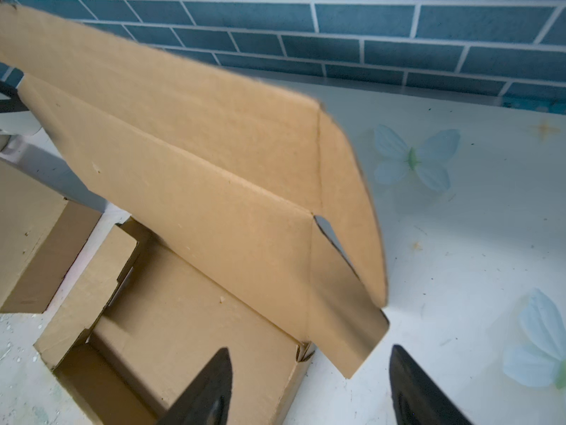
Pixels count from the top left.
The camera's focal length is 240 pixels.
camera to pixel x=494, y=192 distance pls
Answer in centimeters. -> Close to 25.1 cm.
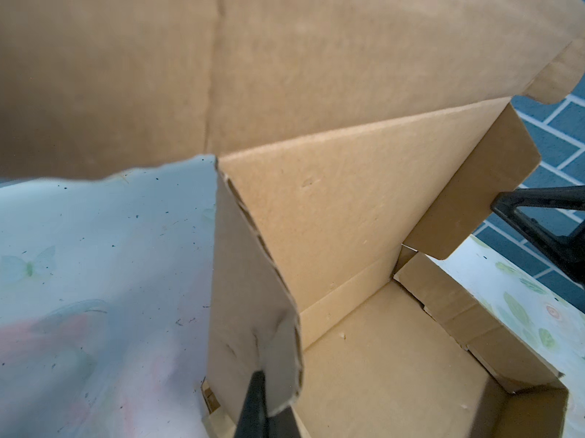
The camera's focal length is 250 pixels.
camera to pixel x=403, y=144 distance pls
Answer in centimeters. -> Close to 12.2 cm.
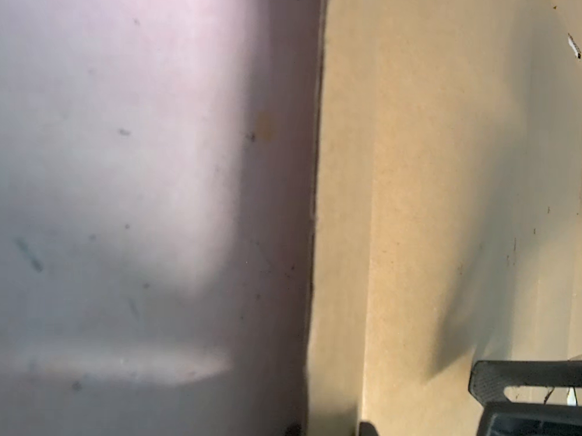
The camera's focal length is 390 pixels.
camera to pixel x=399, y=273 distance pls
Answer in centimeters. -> Close to 12.0 cm.
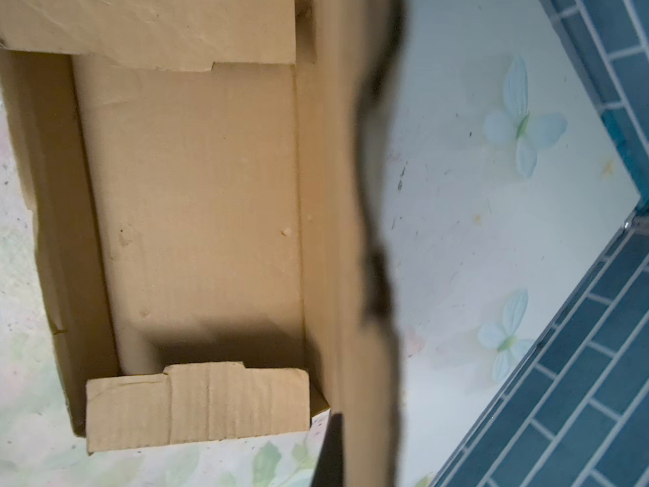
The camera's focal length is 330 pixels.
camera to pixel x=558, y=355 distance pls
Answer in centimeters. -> Close to 45.7 cm.
